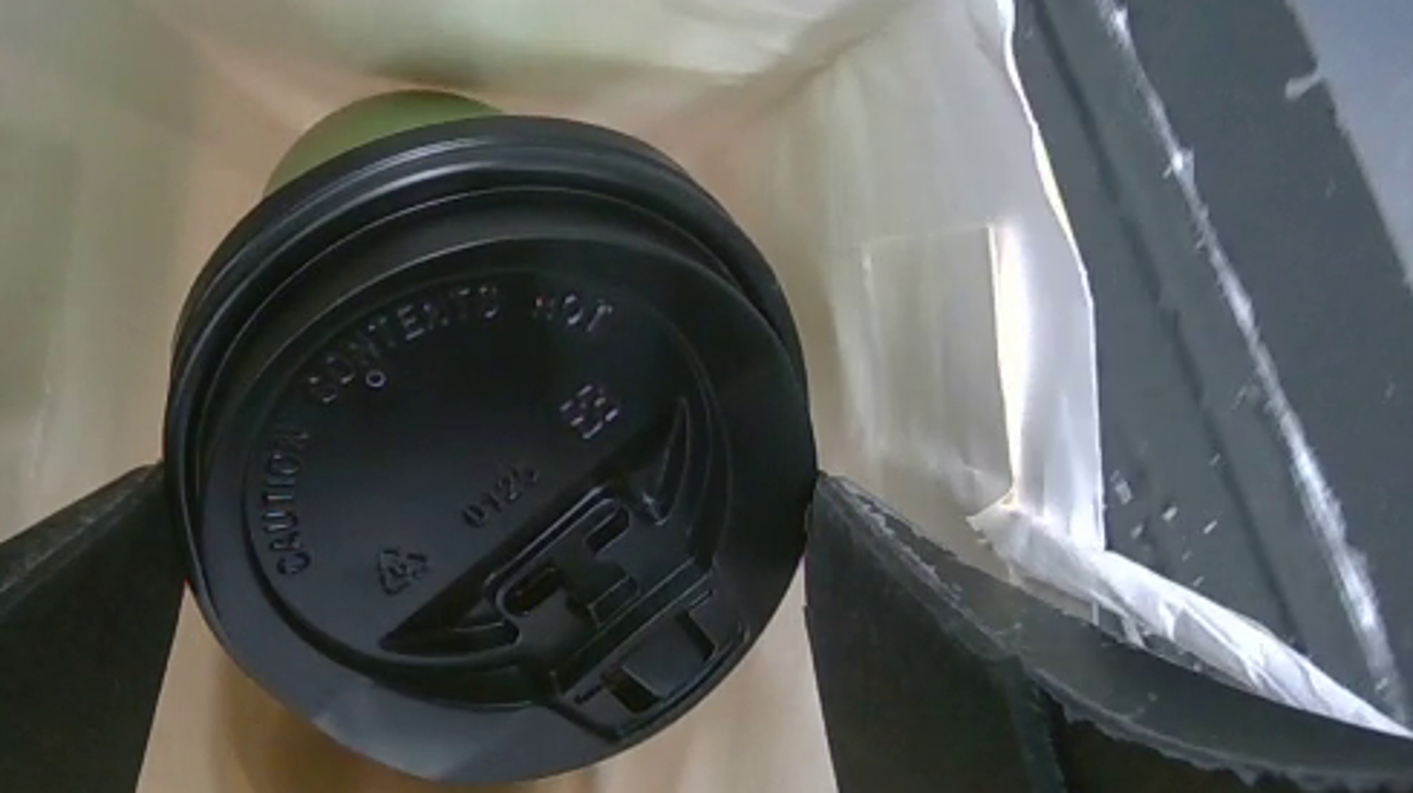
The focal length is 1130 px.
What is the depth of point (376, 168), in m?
0.14
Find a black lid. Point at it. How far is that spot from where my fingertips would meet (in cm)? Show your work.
Where the fingertips would meet: at (492, 503), depth: about 14.8 cm
Black lid: at (494, 468), depth: about 14.1 cm
Forward = object depth - fingertip depth = 14.1 - 14.8 = -0.7 cm
Right of the fingertips: about 0.1 cm
Down from the fingertips: about -0.5 cm
Total distance = sqrt(forward^2 + right^2 + down^2) = sqrt((-0.7)^2 + 0.1^2 + (-0.5)^2) = 0.9 cm
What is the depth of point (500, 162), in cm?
13.9
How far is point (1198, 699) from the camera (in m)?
0.08
